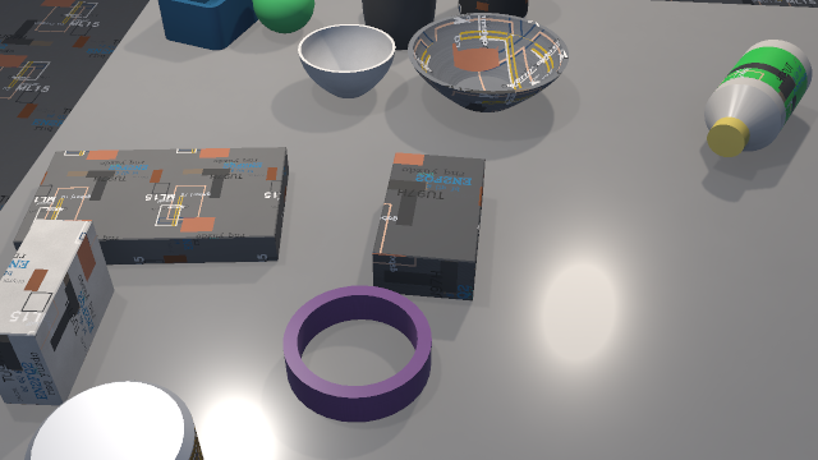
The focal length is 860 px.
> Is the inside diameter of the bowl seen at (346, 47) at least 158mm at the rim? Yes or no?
No.
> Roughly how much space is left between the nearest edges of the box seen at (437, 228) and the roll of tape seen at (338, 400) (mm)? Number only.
17
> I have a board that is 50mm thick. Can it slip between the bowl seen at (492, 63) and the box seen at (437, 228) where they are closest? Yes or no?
Yes.
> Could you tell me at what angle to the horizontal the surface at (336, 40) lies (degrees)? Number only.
68
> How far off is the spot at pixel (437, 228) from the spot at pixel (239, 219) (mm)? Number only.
146
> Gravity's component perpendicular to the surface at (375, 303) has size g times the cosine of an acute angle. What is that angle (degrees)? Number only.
89
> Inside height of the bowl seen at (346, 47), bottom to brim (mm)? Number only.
38
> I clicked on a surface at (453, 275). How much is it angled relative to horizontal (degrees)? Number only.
90
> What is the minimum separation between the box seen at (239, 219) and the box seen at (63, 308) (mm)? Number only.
23
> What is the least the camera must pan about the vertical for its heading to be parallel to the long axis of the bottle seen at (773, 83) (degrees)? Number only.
35
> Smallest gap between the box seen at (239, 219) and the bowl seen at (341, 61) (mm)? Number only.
93
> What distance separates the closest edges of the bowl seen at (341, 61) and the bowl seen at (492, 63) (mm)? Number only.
12
